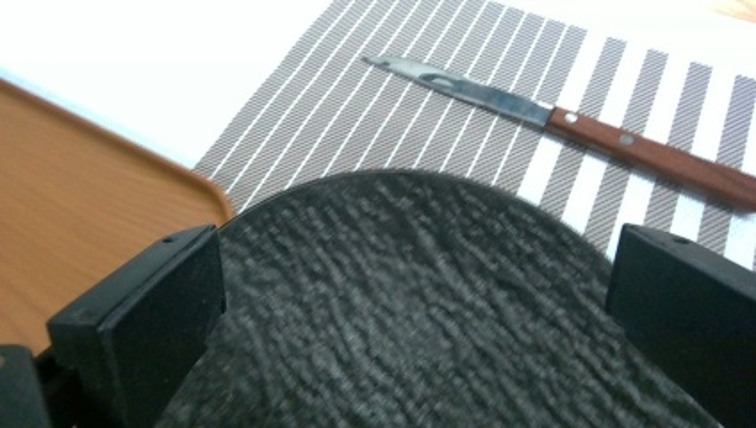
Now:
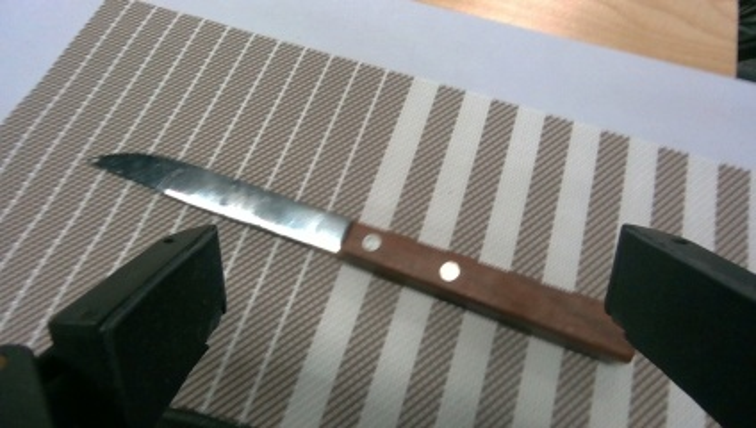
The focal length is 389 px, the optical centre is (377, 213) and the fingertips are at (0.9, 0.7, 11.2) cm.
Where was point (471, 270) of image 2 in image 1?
[642, 140]
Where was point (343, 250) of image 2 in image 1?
[549, 122]
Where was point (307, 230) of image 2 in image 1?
[521, 110]
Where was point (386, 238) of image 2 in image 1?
[579, 116]
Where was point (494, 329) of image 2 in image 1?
[654, 180]
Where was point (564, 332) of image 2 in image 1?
[713, 187]
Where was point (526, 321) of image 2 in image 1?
[683, 178]
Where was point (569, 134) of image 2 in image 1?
[709, 74]
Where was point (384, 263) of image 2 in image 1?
[580, 131]
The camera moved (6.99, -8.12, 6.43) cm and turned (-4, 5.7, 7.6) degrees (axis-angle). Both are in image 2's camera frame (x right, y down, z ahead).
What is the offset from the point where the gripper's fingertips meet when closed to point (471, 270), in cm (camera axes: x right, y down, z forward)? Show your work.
Match in image 1: (642, 140)
Lens distortion: small
Corrected for the turn = (642, 140) rotated by (4, -5.7, -7.6) degrees = (580, 86)
Disparity in y = 86 - 270 = -184 px
Pixels from centre = 86 - 213 = -127 px
Depth = (focal length * move down - pixels from centre * move ahead) / disparity = (389 * (-8.12) - (-127) * 6.43) / (-184) = (-3158.68 - (-816.61)) / (-184) = -2342.07 / (-184) = 12.7 cm
Right of the camera = (x - centre x) * depth / focal length = (471 - 377) * 12.7 / 389 = 3.1 cm
Down from the camera = (y - centre y) * depth / focal length = (270 - 213) * 12.7 / 389 = 1.9 cm
Offset = (right, down, depth) - fingertips = (3.1, 1.9, 12.7) - (0.9, 0.7, 11.2) = (2.2, 1.2, 1.5) cm
Is that point where the fingertips would close? maybe
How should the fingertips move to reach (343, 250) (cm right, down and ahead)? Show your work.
Match in image 1: (549, 122)
Lens distortion: small
Corrected for the turn = (549, 122) rotated by (4, -5.7, -7.6) degrees = (493, 78)
Disparity in y = 78 - 250 = -172 px
Pixels from centre = 78 - 213 = -135 px
Depth = (focal length * move down - pixels from centre * move ahead) / disparity = (389 * (-8.12) - (-135) * 6.43) / (-172) = (-3158.68 - (-868.05)) / (-172) = -2290.63 / (-172) = 13.3 cm
Right of the camera = (x - centre x) * depth / focal length = (343 - 377) * 13.3 / 389 = -1.2 cm
Down from the camera = (y - centre y) * depth / focal length = (250 - 213) * 13.3 / 389 = 1.3 cm
Offset = (right, down, depth) - fingertips = (-1.2, 1.3, 13.3) - (0.9, 0.7, 11.2) = (-2.1, 0.6, 2.1) cm
Is that point where the fingertips would close? no
